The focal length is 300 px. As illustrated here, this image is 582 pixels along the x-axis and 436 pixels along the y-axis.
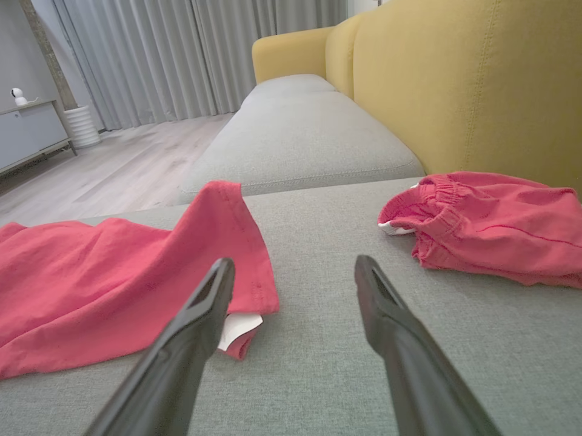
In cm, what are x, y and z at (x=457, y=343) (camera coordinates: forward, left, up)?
(20.1, -11.7, -8.8)

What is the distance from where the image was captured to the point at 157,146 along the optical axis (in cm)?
263.8

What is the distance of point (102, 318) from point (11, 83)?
3.48m

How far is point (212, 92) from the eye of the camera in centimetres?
365.2

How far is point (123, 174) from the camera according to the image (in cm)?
203.9

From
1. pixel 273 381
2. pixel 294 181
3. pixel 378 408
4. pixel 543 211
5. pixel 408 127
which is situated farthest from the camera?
pixel 408 127

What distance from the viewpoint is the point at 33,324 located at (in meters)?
0.24

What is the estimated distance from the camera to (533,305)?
8.68 inches

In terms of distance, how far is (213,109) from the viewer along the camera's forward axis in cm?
374.1

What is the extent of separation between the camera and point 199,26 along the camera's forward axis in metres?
3.33

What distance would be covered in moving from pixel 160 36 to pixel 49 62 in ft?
3.72

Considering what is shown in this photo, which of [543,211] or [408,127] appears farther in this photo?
[408,127]

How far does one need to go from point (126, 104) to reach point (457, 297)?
432.8 cm

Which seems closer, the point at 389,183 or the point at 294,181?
the point at 389,183

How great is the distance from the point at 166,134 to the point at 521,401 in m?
3.38

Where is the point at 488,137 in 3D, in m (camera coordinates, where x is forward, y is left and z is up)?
(0.535, -0.350, 0.144)

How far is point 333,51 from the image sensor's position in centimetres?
203.7

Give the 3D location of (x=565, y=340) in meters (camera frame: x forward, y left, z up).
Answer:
(0.193, -0.190, -0.084)

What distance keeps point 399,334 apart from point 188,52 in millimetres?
4027

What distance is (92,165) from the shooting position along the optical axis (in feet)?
7.89

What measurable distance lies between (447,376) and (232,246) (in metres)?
0.19

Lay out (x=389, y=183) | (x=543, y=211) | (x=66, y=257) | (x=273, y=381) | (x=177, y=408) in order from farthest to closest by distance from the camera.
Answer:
1. (x=389, y=183)
2. (x=66, y=257)
3. (x=543, y=211)
4. (x=273, y=381)
5. (x=177, y=408)
